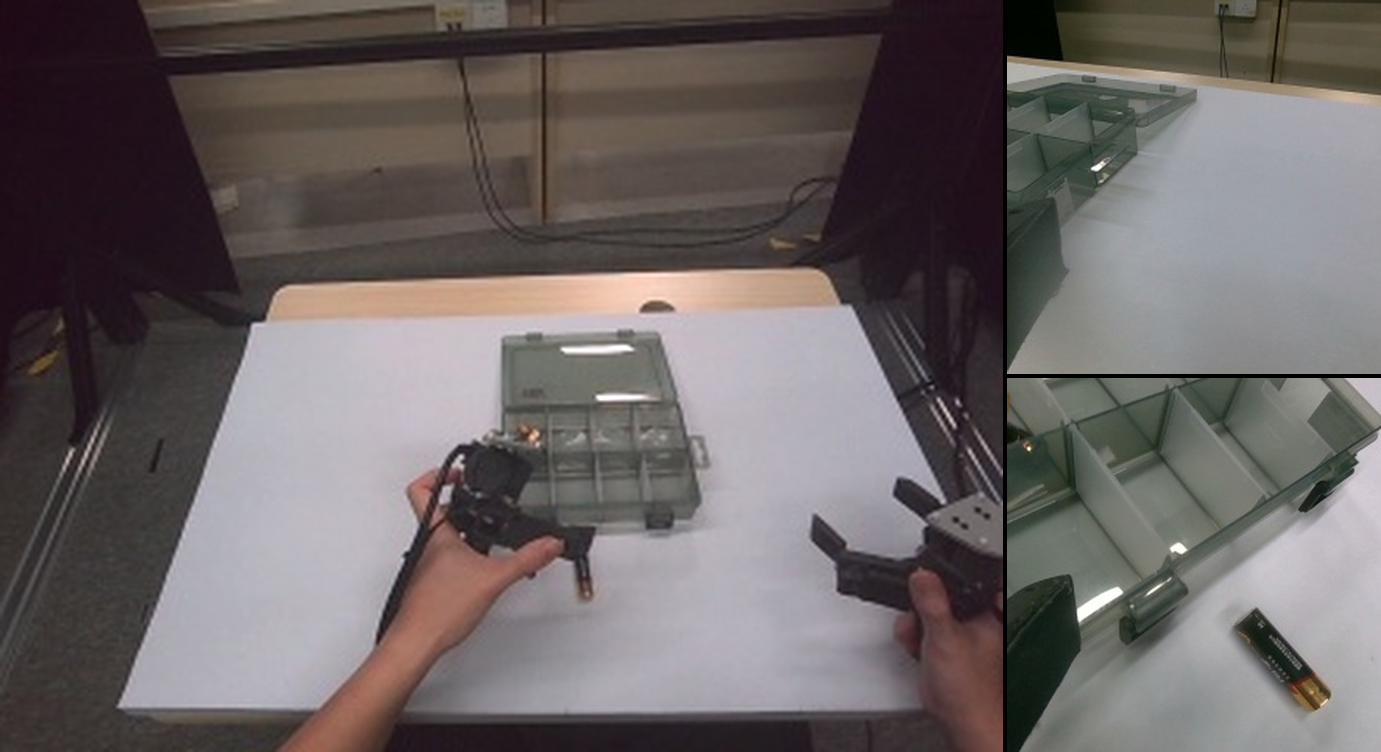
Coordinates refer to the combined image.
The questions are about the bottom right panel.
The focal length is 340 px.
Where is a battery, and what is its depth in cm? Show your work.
Location: (1282, 659)
Endpoints: (1244, 617), (1322, 706)
Span in the image = √((1322 - 1244)² + (706 - 617)²) = 118 px
Physical span ≈ 5.0 cm
Distance = focal length · physical span / span in the image = 340 · 5.0 / 118 = 14.4 cm
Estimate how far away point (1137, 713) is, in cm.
13.2
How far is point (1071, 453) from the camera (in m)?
0.131
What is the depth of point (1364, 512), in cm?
21.3
